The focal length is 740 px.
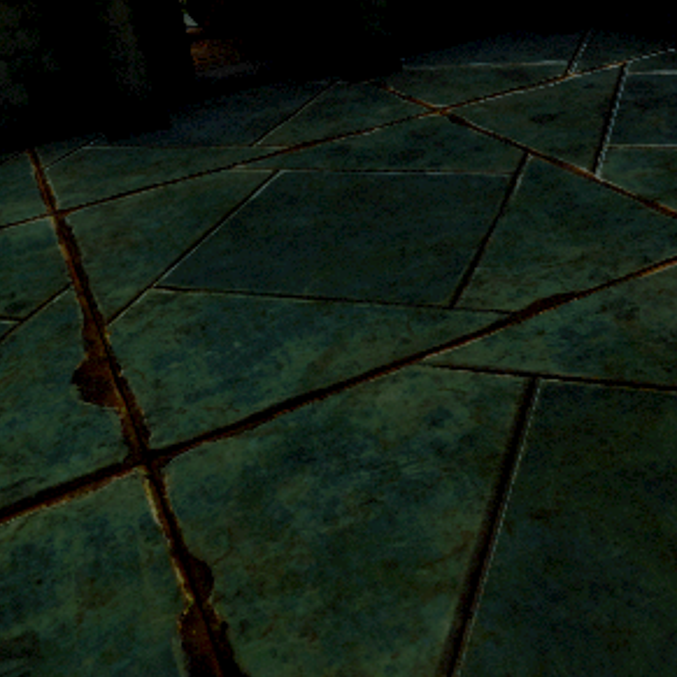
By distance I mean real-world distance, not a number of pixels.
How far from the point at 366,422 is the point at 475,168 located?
3.65 metres

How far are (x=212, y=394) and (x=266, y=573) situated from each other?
1436 mm

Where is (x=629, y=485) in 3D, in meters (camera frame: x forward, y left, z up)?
(3.49, -1.37, -0.69)

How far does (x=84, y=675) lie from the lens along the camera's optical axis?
9.88ft

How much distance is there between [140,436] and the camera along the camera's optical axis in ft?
13.9

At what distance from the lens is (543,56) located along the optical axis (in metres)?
9.79

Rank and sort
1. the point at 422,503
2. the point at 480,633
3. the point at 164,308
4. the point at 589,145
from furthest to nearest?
the point at 589,145 > the point at 164,308 > the point at 422,503 > the point at 480,633

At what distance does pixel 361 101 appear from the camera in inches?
358

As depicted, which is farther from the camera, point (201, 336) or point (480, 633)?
point (201, 336)

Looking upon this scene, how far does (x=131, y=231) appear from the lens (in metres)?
6.64

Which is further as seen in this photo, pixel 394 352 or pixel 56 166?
pixel 56 166

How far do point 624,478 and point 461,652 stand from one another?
1.23 m

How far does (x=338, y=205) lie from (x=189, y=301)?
179 cm

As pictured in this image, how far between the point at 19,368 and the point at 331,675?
3.17 meters

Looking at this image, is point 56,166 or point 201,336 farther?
point 56,166

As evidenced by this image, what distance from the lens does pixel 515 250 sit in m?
5.52

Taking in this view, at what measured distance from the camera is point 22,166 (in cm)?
854

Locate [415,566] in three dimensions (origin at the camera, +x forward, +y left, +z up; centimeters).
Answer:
(325, -34, -100)

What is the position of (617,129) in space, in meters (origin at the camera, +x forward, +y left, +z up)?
(7.32, -2.76, 2.07)

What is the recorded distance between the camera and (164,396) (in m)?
4.54

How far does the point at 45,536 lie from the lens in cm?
368

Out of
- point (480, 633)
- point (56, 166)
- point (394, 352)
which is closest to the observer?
point (480, 633)

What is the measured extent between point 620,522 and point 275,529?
5.18 feet
